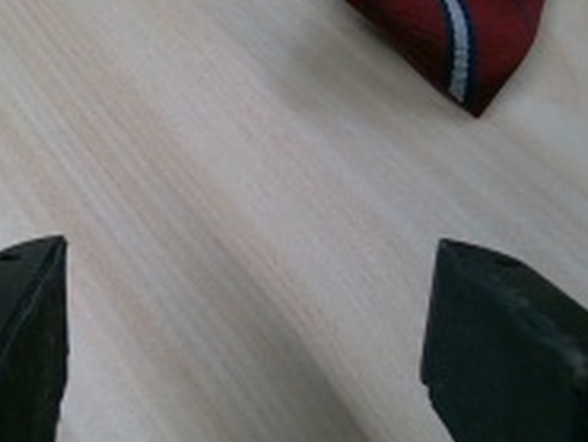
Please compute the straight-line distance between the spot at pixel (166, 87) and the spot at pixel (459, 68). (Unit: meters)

My estimate is 0.066 meters.

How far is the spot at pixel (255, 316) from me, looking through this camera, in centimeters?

Maybe 14.9 centimeters.

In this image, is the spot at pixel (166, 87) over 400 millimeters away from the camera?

nope

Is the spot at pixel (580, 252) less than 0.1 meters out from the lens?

nope

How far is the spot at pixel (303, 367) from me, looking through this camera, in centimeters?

Estimated at 14.6 centimeters.

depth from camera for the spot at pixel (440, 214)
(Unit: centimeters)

15.7 centimeters or so.

